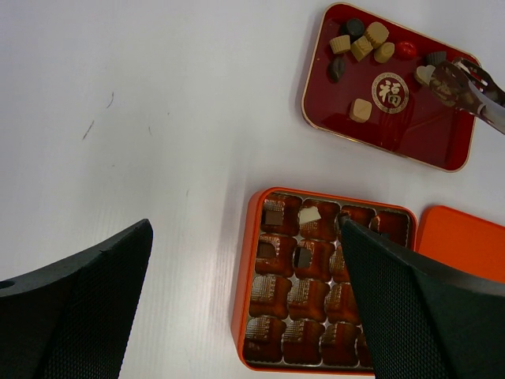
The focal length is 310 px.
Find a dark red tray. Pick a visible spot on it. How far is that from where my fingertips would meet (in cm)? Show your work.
Where the fingertips would meet: at (246, 229), depth ≈ 14.9 cm
Dark red tray: at (428, 132), depth ≈ 41.3 cm
Forward = object depth − fingertip depth = 41.3 − 14.9 = 26.4 cm
Right of the fingertips ≈ 24.0 cm
Down from the fingertips ≈ -9.8 cm
Distance = √(forward² + right² + down²) = √(26.4² + 24.0² + (-9.8)²) = 37.0 cm
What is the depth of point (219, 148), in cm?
35.9
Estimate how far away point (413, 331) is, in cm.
8.5
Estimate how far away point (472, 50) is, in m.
0.435
